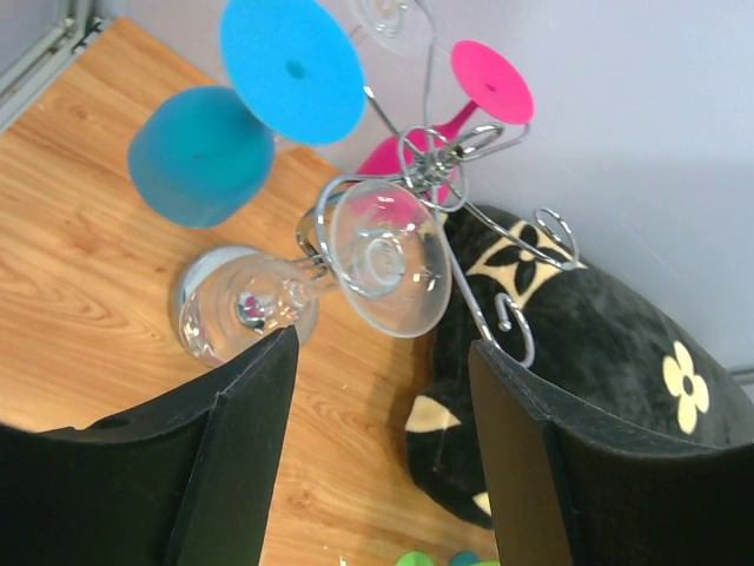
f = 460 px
**How far forward, along the gripper's axis, is the blue cup @ (203,153) from the tips of the jaws?**
14.0 centimetres along the approach axis.

**Please say whether the blue cup @ (203,153) lies to the right of the robot's hand. True or false?**
False

